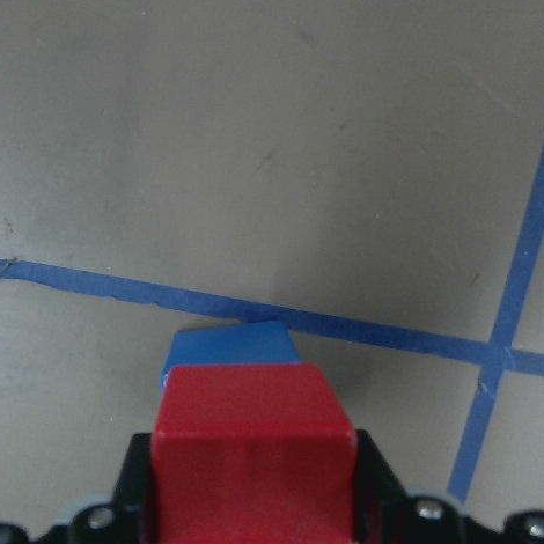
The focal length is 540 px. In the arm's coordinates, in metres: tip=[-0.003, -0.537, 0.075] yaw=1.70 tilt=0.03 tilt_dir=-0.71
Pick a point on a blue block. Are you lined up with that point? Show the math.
Blue block: at (228, 346)
Going straight down, the gripper lands at: (249, 463)
Gap right in the image: about -0.005 m
Gap up in the image: about 0.022 m
Image right, in the arm's axes = (cos(yaw), sin(yaw)) = (cos(1.70), sin(1.70)) = (-0.129, 0.992)
Image up, in the arm's axes = (-sin(yaw), cos(yaw)) = (-0.992, -0.129)
Move = gap right * image right + gap up * image up = -0.005 * (-0.129, 0.992) + 0.022 * (-0.992, -0.129) = (-0.021, -0.008) m
New position = tip + move = (-0.003, -0.537) + (-0.021, -0.008) = (-0.024, -0.545) m
Distance to move = sqrt((-0.021)^2 + (-0.008)^2) = 0.022 m
Lined up (within 0.02 m)? 0.022 >= 0.02, so no
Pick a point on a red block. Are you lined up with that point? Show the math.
Red block: at (252, 453)
Going straight down, the gripper lands at: (249, 463)
Gap right in the image: about -0.001 m
Gap up in the image: about 0.019 m
Image right, in the arm's axes = (cos(yaw), sin(yaw)) = (cos(1.70), sin(1.70)) = (-0.129, 0.992)
Image up, in the arm's axes = (-sin(yaw), cos(yaw)) = (-0.992, -0.129)
Move = gap right * image right + gap up * image up = -0.001 * (-0.129, 0.992) + 0.019 * (-0.992, -0.129) = (-0.019, -0.003) m
New position = tip + move = (-0.003, -0.537) + (-0.019, -0.003) = (-0.022, -0.540) m
Distance to move = sqrt((-0.019)^2 + (-0.003)^2) = 0.019 m
Lined up (within 0.02 m)? 0.019 < 0.02, so yes
